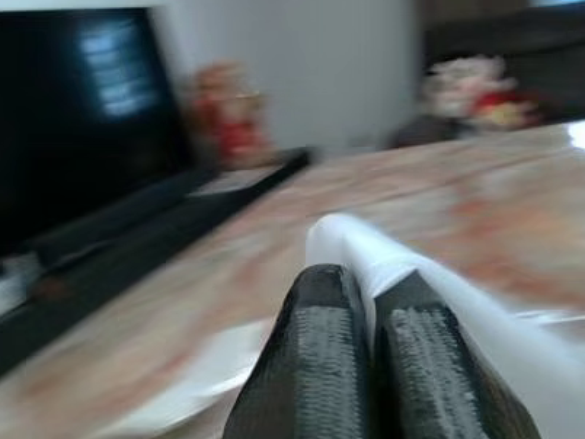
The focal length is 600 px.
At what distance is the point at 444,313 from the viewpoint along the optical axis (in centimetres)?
7.3

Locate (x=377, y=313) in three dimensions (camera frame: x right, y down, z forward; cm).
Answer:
(1.1, 1.2, 7.5)

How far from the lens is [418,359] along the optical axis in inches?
2.56

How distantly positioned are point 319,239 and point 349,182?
0.815 meters

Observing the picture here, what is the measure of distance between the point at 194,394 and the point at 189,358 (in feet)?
0.319

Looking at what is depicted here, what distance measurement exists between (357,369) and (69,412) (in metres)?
0.469

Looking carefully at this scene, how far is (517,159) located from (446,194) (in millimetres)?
146

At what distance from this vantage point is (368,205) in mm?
822

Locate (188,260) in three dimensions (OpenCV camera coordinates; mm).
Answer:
(-139, 56, 797)

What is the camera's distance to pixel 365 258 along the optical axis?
0.321 ft

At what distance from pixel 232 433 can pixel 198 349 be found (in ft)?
1.508

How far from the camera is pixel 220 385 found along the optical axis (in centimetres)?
39.5

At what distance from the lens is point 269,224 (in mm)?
847

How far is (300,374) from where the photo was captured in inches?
2.46

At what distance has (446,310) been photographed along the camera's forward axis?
0.074 metres

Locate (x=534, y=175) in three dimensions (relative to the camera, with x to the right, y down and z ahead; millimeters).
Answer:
(328, -60, 797)

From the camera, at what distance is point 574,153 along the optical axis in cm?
83.8
